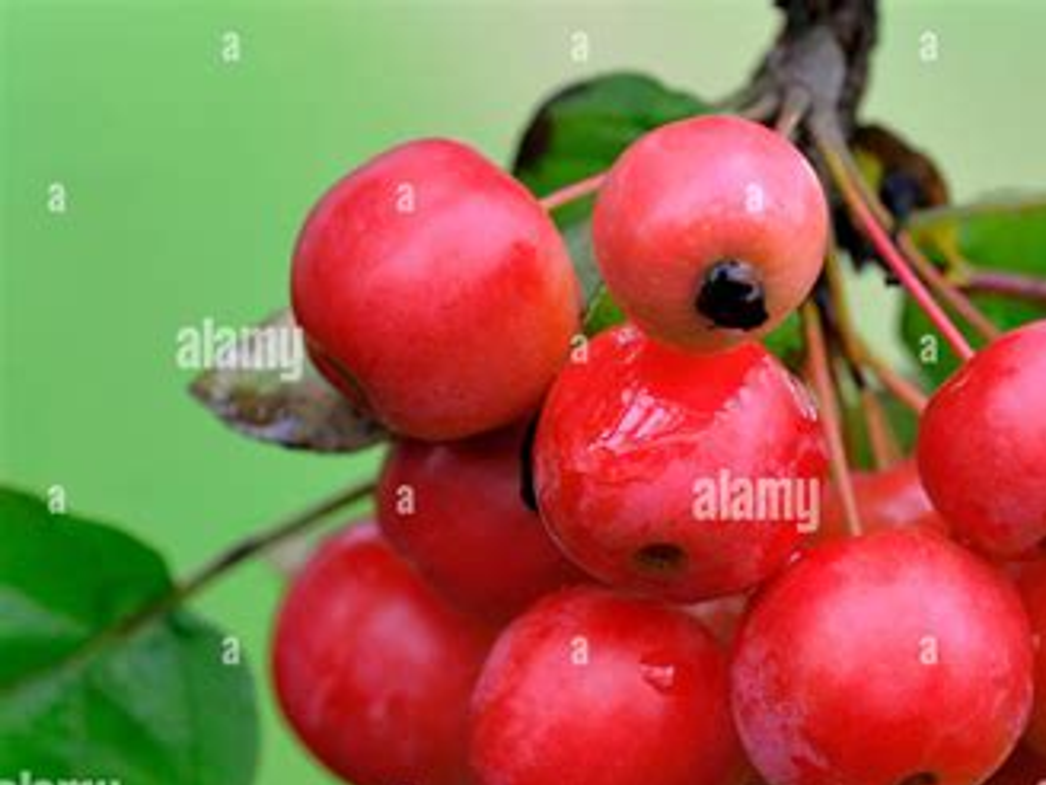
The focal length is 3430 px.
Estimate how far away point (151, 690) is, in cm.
32.8
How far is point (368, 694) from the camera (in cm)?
30.5
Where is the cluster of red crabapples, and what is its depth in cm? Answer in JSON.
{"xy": [735, 604], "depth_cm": 28.8}
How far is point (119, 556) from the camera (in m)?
0.331
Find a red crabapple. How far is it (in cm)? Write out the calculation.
Pixel: (881, 678)
Opposite edges: (763, 777), (1002, 579)
Apparent size = √((1002 - 763)² + (777 - 579)²) = 310 px
Actual size ≈ 2.4 cm
Distance = focal length × actual size / apparent size = 3430 × 2.4 / 310 = 26.6 cm
